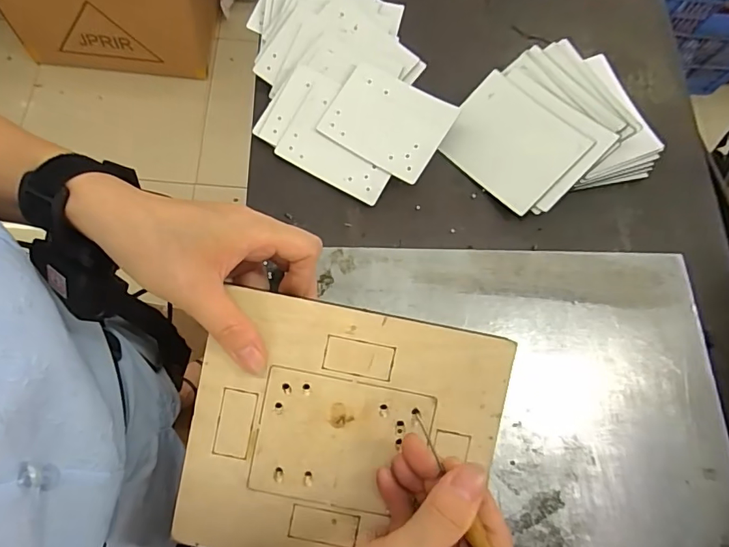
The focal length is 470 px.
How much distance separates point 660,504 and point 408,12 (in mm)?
475

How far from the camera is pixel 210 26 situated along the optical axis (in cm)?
161.4

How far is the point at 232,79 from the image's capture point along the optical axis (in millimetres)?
1695

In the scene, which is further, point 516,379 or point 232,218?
point 516,379

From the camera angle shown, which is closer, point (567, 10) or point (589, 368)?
point (589, 368)

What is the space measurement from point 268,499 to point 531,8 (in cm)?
52.2

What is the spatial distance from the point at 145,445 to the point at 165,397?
59 mm

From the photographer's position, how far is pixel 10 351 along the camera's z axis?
0.637ft

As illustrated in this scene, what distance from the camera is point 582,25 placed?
1.714ft

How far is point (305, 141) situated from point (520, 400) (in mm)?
273

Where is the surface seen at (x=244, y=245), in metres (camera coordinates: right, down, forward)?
(-0.068, -0.015, 0.256)

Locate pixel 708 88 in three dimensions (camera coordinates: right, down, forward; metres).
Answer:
(1.226, -0.666, 1.883)

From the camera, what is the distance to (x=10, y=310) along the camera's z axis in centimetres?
20.0

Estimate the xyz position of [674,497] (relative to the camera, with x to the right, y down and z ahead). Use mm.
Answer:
(210, 155, 349)

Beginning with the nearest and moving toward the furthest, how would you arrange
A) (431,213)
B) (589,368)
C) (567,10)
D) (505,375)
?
(505,375) → (589,368) → (431,213) → (567,10)

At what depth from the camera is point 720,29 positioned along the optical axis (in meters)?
1.65

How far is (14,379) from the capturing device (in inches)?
7.62

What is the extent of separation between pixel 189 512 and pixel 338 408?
11.0 centimetres

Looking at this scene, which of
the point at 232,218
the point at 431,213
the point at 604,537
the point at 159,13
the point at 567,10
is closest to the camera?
the point at 232,218

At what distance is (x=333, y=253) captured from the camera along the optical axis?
1.208 feet

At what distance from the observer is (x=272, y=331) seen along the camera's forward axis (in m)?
0.28

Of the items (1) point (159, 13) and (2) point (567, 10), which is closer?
(2) point (567, 10)

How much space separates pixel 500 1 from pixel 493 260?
0.30m
